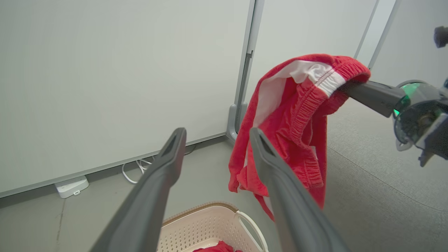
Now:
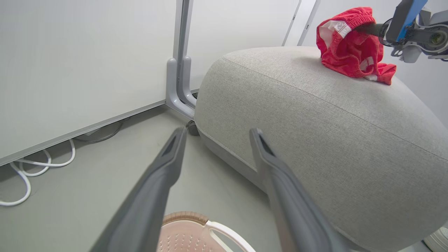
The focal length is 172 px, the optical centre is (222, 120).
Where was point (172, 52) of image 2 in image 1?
[234, 100]
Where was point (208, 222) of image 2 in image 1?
[238, 211]
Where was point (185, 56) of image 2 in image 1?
[243, 102]
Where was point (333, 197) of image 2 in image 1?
[333, 220]
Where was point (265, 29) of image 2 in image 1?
hidden
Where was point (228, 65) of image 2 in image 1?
hidden
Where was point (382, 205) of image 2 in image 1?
[367, 231]
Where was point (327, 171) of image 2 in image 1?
[328, 198]
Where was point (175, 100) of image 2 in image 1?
[232, 133]
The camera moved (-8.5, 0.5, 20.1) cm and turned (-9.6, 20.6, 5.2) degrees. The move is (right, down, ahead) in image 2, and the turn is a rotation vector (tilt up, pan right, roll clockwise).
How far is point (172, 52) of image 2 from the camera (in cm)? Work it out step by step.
Same point in image 1: (234, 100)
Lens distortion: small
Without the rotation = (234, 100) rotated by (9.6, -20.6, -5.2) degrees = (166, 70)
Shift in y = 70 - 52 = 18 px
Pixels from centre = 70 - 120 = -50 px
Depth = (focal length * move down - pixels from centre * move ahead) / shift = (172 * 0.5 - (-50) * 20.1) / 18 = (86 - (-1005)) / 18 = 1091 / 18 = 60.6 cm
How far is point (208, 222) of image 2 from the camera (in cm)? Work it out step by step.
Same point in image 1: (238, 211)
Lens distortion: small
Without the rotation = (238, 211) rotated by (9.6, -20.6, -5.2) degrees = (183, 179)
Shift in y = 179 - 222 = -43 px
Pixels from centre = 179 - 120 = 59 px
Depth = (focal length * move down - pixels from centre * move ahead) / shift = (172 * 0.5 - 59 * 20.1) / (-43) = (86 - 1185.9) / (-43) = -1099.9 / (-43) = 25.6 cm
